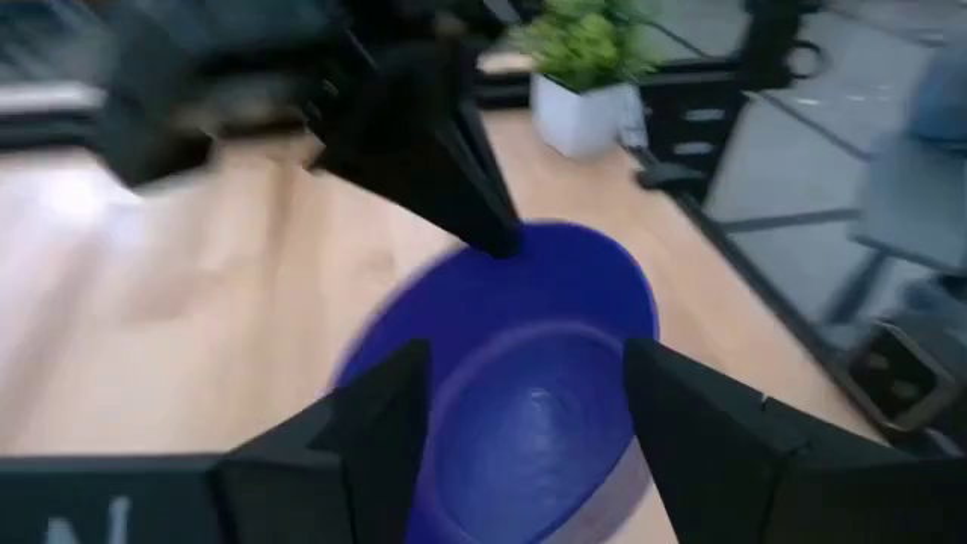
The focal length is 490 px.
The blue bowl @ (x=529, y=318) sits 70 millimeters from the gripper's fingertips.
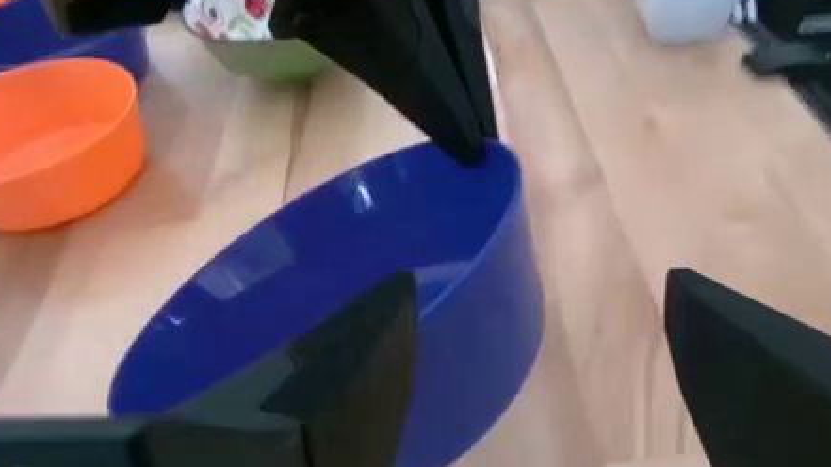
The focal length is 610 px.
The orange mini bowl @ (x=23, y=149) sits 413 millimeters from the gripper's fingertips.
